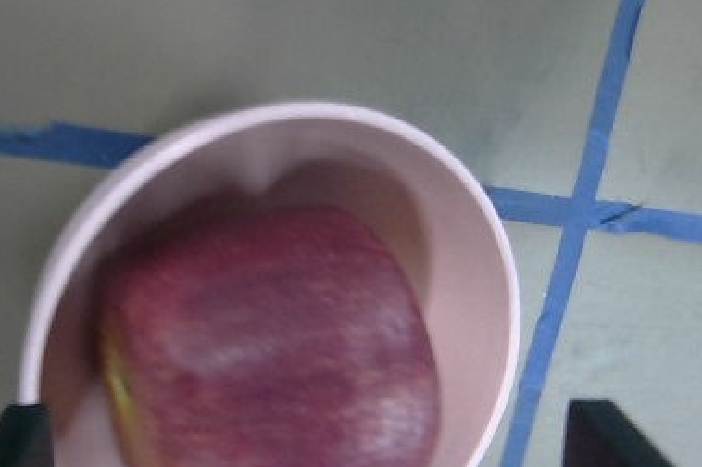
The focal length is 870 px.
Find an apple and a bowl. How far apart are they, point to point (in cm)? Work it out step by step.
Apple: pixel (267, 358), depth ≈ 18.7 cm
Bowl: pixel (349, 158), depth ≈ 20.9 cm
Difference across the image ≈ 4.9 cm
Depth difference = 20.9 − 18.7 = 2.2 cm
Distance = √(difference across the image² + depth difference²) = √(4.9² + 2.2²) = 5.4 cm
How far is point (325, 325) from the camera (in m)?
0.190
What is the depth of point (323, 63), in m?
0.236
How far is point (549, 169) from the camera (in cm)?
27.3
